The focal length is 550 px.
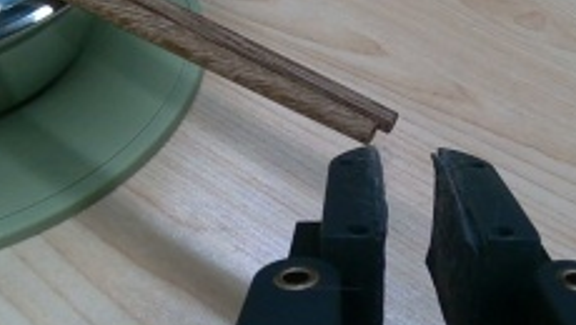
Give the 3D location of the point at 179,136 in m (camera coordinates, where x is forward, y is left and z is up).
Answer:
(0.176, 0.033, 0.008)

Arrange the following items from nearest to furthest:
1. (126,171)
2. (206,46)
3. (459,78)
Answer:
(206,46)
(126,171)
(459,78)

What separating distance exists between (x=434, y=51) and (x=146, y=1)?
0.398 feet

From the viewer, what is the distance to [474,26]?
214 mm

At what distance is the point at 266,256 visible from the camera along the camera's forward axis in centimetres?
15.2

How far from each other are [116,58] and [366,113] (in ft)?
0.396

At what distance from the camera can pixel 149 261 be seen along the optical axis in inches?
5.93

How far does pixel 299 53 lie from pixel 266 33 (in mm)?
16

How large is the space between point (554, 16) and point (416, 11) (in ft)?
0.199

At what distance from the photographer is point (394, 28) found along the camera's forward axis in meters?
0.211

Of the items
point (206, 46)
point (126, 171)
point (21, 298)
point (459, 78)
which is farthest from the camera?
point (459, 78)

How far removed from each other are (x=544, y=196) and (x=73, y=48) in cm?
15.3

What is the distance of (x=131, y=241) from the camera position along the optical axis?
0.154m

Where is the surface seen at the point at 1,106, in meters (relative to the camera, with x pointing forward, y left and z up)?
(0.168, 0.081, 0.016)

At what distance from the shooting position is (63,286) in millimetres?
146

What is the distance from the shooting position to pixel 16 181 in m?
0.161

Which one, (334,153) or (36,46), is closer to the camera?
(36,46)

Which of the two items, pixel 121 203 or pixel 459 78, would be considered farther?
pixel 459 78

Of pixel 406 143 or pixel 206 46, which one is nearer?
pixel 206 46

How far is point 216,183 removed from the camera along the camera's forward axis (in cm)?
16.6

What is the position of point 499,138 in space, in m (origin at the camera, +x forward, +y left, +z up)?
(0.179, -0.073, 0.008)

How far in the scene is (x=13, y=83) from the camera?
0.161 m

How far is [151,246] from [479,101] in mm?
120
